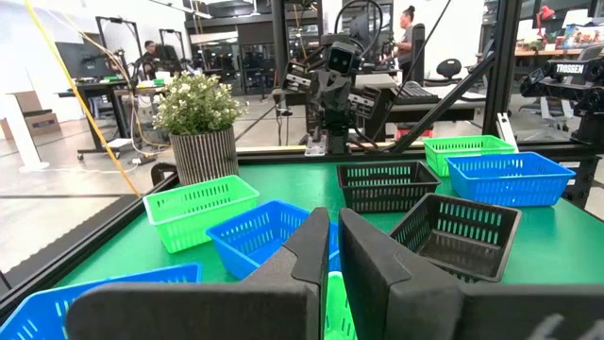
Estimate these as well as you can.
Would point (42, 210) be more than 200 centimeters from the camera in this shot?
yes
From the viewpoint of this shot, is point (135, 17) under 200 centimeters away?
no
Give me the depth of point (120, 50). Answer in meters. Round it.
about 3.88 meters
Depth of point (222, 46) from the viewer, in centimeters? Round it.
about 448 centimeters
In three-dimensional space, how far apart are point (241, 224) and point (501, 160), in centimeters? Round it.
about 47 centimeters
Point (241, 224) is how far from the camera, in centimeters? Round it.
about 39 centimeters
